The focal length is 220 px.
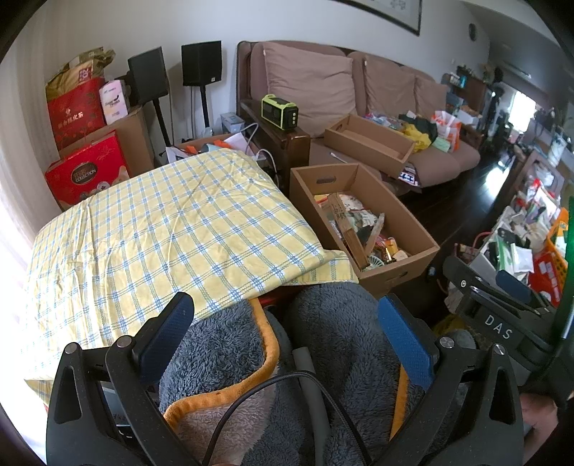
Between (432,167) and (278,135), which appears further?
(432,167)

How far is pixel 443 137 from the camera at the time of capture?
107.2cm

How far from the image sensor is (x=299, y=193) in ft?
1.897

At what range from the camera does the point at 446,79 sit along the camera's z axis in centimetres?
156.6

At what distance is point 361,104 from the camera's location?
1142 mm

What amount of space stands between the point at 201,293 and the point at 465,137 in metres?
2.404

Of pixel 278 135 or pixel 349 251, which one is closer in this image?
pixel 349 251

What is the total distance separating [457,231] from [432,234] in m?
0.293

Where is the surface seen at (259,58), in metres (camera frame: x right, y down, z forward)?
(-0.127, -0.838, 0.830)

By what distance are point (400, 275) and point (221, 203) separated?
39.0 centimetres

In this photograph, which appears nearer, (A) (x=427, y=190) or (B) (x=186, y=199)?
(B) (x=186, y=199)

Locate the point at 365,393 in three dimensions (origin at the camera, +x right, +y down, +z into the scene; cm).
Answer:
(7.9, 15.9, 16.4)

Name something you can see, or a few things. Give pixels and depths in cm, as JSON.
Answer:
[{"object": "yellow-checked cloth", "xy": [172, 229], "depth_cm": 31.6}, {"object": "grey fleece blanket", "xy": [323, 358], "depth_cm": 21.8}]

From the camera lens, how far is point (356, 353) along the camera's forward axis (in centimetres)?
20.3

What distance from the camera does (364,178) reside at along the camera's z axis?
0.651 metres

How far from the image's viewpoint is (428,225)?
120.6 cm

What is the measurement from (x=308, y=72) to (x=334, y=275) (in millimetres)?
994

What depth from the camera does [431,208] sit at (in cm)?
133.1
